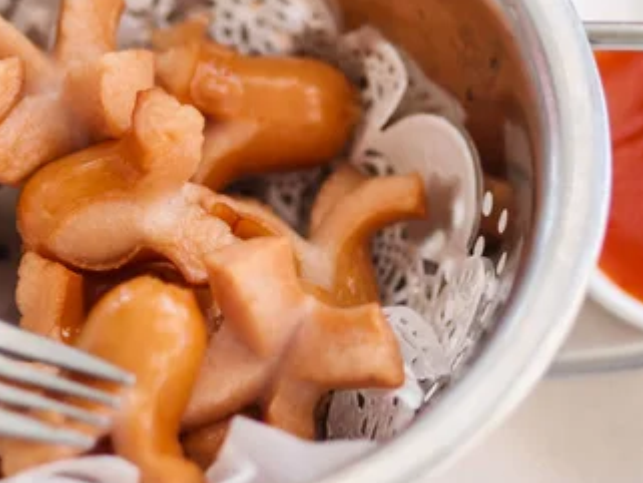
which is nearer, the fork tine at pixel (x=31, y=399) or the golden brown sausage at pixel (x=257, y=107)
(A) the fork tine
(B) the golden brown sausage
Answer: A
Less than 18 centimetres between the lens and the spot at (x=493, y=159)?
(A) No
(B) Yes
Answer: A
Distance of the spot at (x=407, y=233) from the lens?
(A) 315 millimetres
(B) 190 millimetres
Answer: A
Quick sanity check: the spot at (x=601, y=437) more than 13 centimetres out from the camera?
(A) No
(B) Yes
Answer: B
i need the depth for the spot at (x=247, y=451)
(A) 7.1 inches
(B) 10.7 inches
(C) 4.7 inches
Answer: B
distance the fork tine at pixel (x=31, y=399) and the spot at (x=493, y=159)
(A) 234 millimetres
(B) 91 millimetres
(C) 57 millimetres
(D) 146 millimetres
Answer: B
